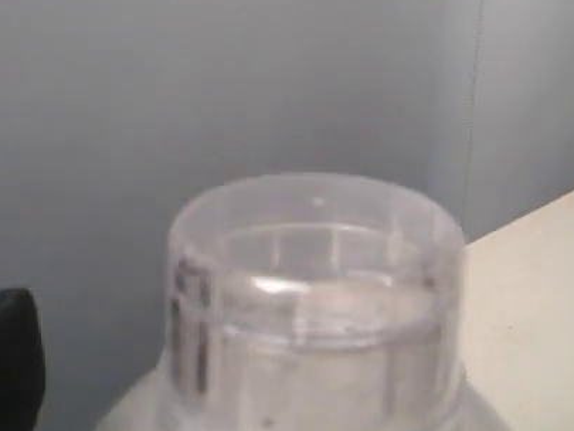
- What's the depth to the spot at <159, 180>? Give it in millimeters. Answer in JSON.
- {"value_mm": 748}
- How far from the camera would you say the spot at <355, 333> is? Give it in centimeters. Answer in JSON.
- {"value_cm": 8.8}
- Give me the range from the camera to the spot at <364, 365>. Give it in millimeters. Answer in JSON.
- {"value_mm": 90}
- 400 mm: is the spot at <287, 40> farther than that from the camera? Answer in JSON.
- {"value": true}
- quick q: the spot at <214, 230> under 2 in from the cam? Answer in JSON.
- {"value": false}
